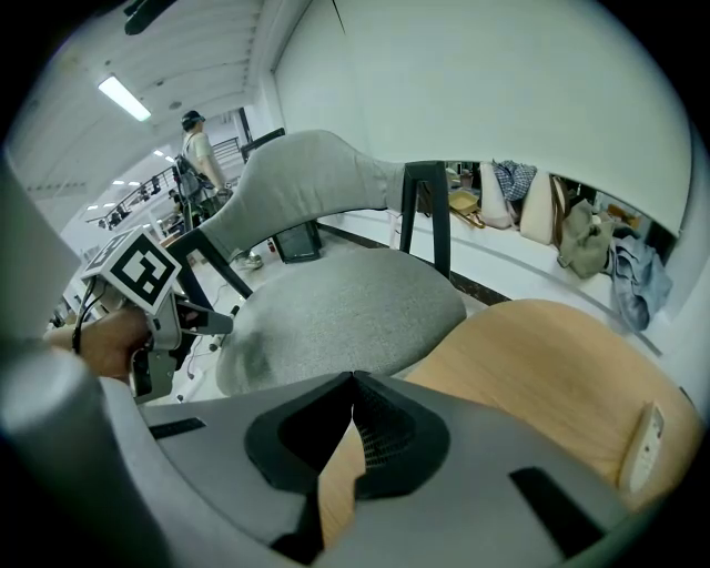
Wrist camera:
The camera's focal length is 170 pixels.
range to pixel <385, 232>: 112.0 cm
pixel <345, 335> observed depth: 21.7 cm
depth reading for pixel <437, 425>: 4.9 cm
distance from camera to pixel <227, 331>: 20.1 cm
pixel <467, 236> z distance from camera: 64.2 cm
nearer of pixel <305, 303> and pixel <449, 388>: Pixel <449, 388>
